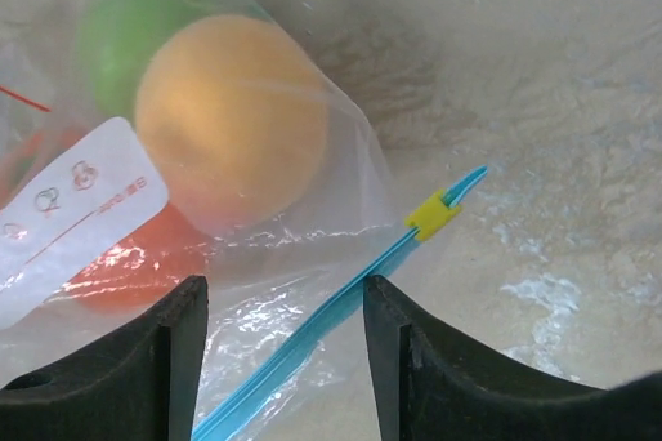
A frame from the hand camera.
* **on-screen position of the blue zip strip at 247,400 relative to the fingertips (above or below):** below
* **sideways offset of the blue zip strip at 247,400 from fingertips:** 13 millimetres to the left
